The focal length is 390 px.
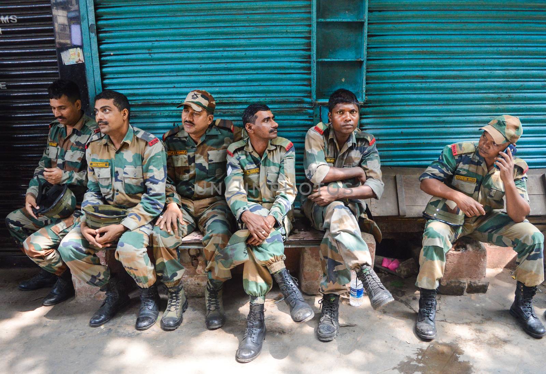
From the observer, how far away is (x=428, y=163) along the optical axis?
4176 millimetres

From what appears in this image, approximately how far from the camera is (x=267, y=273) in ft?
10.2

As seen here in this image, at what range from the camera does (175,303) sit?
335cm

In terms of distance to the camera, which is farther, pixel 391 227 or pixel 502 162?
pixel 391 227

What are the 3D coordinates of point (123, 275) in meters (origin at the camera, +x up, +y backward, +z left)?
(-0.84, -3.71, 1.41)

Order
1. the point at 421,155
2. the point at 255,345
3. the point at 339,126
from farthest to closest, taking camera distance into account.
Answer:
1. the point at 421,155
2. the point at 339,126
3. the point at 255,345

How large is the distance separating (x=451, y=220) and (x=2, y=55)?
15.6ft

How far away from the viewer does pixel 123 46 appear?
3910mm

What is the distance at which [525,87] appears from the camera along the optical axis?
405cm

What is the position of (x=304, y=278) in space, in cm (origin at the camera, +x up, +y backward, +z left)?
(-85, -362, -29)

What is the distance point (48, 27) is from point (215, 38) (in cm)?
174

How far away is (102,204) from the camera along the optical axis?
137 inches

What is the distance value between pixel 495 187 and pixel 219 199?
2.45 m

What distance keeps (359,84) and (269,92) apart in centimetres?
91

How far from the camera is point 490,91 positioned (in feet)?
13.2

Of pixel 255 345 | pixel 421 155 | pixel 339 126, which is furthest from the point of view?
pixel 421 155

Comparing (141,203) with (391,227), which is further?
(391,227)

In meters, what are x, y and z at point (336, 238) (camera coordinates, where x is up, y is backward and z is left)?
(-0.40, -3.07, -0.50)

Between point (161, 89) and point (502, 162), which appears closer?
point (502, 162)

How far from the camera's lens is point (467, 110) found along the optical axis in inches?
160

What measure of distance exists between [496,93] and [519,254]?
174 centimetres

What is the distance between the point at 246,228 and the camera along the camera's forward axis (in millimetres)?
3205

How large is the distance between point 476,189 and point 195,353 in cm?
272
